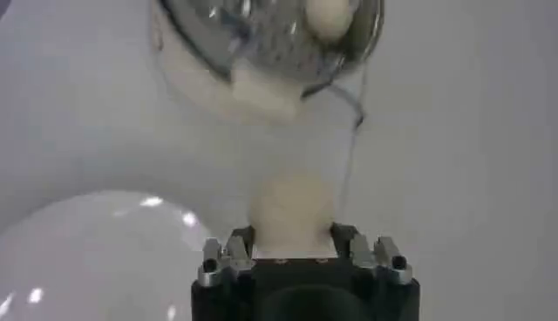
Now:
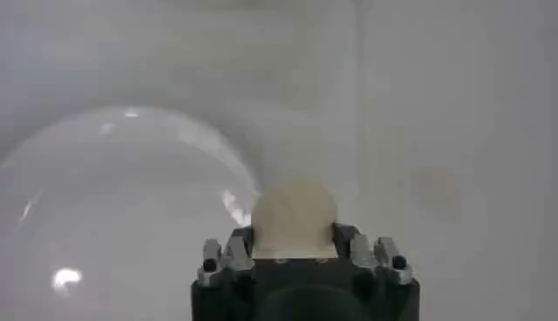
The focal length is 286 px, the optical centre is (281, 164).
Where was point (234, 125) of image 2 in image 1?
[221, 222]
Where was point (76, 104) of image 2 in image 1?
[95, 182]
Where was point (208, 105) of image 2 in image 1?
[203, 201]
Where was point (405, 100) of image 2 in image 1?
[376, 226]
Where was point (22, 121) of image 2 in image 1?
[47, 189]
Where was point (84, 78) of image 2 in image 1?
[109, 162]
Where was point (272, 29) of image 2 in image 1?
[273, 147]
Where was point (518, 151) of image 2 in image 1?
[476, 291]
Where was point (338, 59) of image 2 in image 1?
[324, 181]
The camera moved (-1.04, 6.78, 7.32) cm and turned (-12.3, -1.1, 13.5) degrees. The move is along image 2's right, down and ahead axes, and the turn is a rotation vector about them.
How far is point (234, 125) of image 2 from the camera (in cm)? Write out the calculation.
Same point in image 1: (221, 222)
Lens distortion: small
Without the rotation = (221, 222) rotated by (12.3, 1.1, -13.5) degrees = (236, 172)
Shift in y = 172 − 125 = 47 px
Pixels from centre = 172 − 164 = 8 px
Depth = (focal length × move down − pixels from centre × move ahead) / shift = (286 × 6.78 − 8 × 7.32) / 47 = (1939.08 − 58.56) / 47 = 1880.52 / 47 = 40.0 cm
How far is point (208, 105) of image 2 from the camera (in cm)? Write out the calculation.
Same point in image 1: (203, 201)
Lens distortion: small
Without the rotation = (203, 201) rotated by (12.3, 1.1, -13.5) degrees = (213, 156)
Shift in y = 156 − 105 = 51 px
Pixels from centre = 156 − 164 = -8 px
Depth = (focal length × move down − pixels from centre × move ahead) / shift = (286 × 6.78 − (-8) × 7.32) / 51 = (1939.08 − (-58.56)) / 51 = 1997.64 / 51 = 39.2 cm
